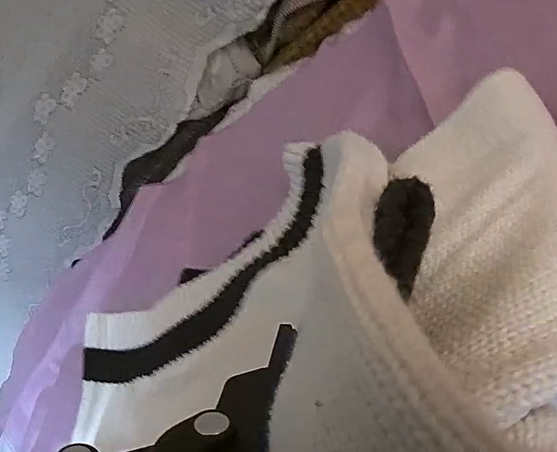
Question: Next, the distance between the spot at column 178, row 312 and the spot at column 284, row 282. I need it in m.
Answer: around 0.104 meters

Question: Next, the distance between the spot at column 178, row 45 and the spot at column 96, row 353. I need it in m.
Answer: around 0.378 meters

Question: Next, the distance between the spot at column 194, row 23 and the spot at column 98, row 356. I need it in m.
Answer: around 0.388 meters

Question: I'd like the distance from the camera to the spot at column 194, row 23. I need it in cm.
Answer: around 50.3 centimeters

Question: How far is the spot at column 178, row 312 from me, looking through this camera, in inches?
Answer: around 11.9 inches

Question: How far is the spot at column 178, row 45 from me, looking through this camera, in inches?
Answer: around 20.6 inches

